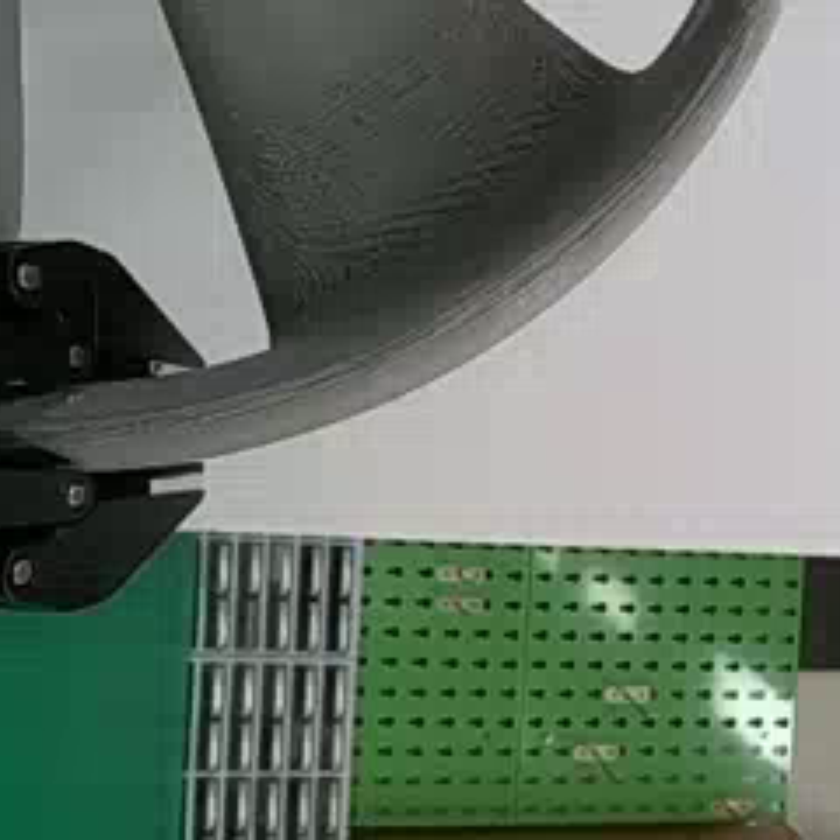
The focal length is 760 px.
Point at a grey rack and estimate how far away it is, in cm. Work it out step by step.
Pixel: (267, 698)
Edge pixels: (192, 685), (353, 693)
Span in pixels = √((353 − 192)² + (693 − 685)²) = 161 px
Physical span ≈ 21.9 cm
Distance from the camera = focal length × physical span / span in pixels = 760 × 21.9 / 161 = 103.4 cm
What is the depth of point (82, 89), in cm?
35.5
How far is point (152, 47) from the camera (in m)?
0.360
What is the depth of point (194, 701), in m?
1.031
